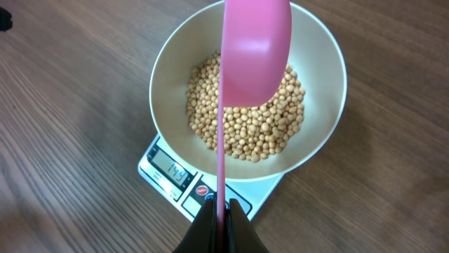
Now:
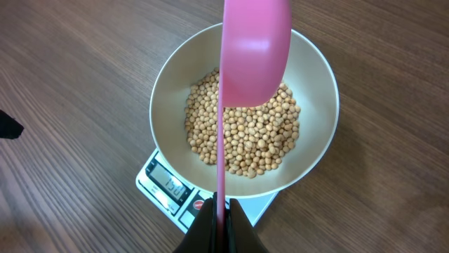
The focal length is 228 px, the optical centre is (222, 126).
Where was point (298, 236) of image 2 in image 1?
[302, 221]
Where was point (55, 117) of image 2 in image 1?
[55, 104]
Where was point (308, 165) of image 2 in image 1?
[314, 147]
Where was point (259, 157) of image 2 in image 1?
[263, 141]
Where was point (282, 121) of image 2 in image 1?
[286, 104]
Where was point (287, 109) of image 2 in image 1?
[292, 92]
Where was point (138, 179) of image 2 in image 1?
[140, 166]
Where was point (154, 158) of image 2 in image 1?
[156, 144]
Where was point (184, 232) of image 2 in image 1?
[187, 217]
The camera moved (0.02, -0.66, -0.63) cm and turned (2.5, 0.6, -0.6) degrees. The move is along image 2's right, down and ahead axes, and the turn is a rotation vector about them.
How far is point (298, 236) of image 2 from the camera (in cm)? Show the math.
In image 1: (302, 221)
Lens distortion: small
Without the rotation = (302, 221) rotated by (-2.5, -0.6, 0.6) degrees = (300, 233)
Shift in y = 233 − 236 = -3 px, too small to triangulate
Depth ≈ 25.6 cm
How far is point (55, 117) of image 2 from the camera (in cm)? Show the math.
In image 1: (55, 104)
Lens distortion: small
Without the rotation = (55, 104) rotated by (-2.5, -0.6, 0.6) degrees = (52, 112)
Shift in y = 112 − 117 = -5 px, too small to triangulate
Depth ≈ 36.5 cm
